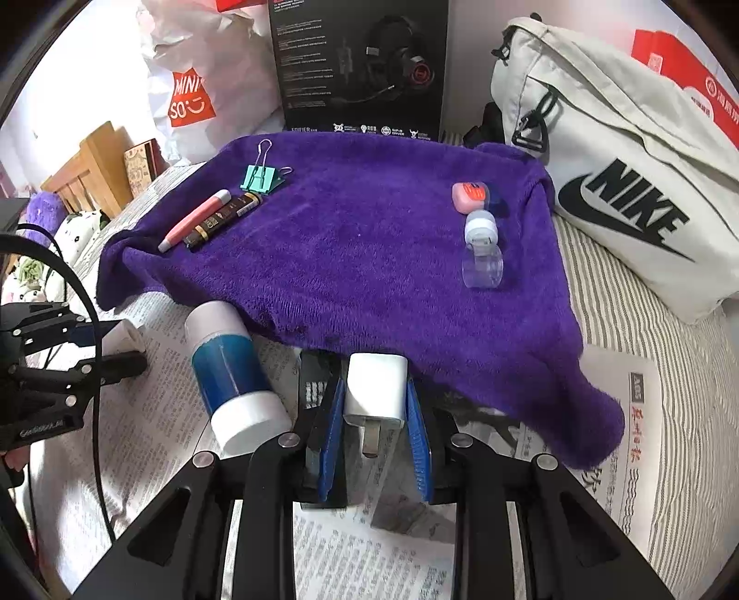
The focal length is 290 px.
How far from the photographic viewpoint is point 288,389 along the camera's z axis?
141mm

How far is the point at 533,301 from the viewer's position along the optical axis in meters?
0.149

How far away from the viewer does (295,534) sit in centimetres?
9.8

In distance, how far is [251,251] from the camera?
19.4 centimetres

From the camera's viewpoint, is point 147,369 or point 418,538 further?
point 147,369

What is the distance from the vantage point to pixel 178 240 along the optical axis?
8.12 inches

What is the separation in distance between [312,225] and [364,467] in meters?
0.171

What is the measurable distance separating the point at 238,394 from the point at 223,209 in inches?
7.28

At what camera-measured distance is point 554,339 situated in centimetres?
11.3

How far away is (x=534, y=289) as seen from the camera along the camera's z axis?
15.2cm

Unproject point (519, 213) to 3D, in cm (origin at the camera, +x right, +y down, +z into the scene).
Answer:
(12.1, -8.5, 20.4)

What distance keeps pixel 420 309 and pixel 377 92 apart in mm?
273

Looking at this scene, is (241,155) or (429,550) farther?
(241,155)

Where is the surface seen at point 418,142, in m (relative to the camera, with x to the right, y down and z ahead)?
(0.040, -0.162, 0.230)

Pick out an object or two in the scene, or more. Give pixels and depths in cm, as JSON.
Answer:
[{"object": "binder clip", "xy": [259, 177], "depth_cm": 23.7}, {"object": "white plug charger", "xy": [377, 390], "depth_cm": 11.4}]

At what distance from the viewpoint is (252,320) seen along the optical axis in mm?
145

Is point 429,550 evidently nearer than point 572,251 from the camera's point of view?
Yes

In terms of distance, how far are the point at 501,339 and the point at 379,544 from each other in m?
0.124
